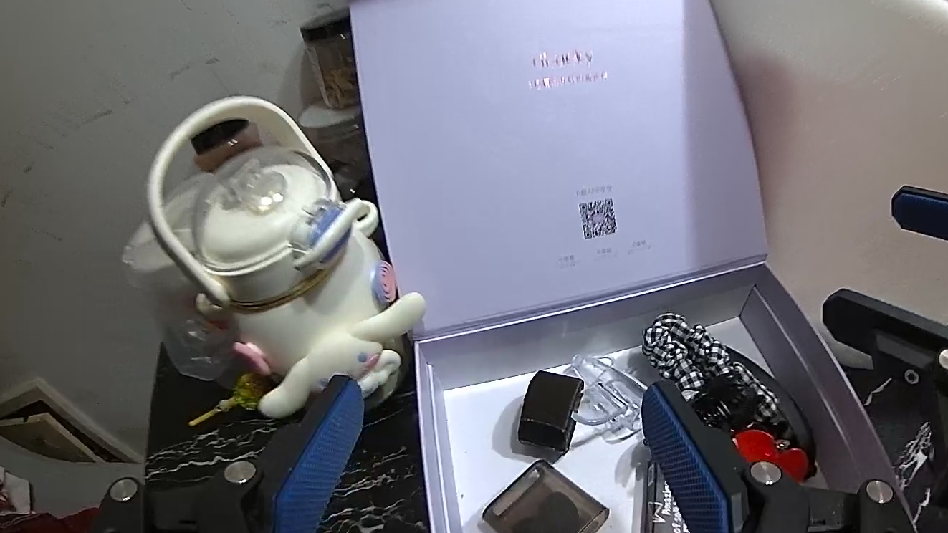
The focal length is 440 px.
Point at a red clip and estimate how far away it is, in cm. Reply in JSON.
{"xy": [766, 443], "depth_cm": 18.2}
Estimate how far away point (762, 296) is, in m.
0.251
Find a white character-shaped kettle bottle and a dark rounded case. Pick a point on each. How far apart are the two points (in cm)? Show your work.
White character-shaped kettle bottle: at (286, 275), depth ≈ 17.7 cm
Dark rounded case: at (549, 415), depth ≈ 21.4 cm
Gap across the image ≈ 13.9 cm
Depth gap = 21.4 - 17.7 = 3.7 cm
Total distance = √(gap across the image² + depth gap²) = √(13.9² + 3.7²) = 14.4 cm
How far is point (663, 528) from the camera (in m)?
0.178
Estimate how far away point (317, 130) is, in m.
0.340
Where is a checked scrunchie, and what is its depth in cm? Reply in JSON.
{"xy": [687, 347], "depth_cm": 23.1}
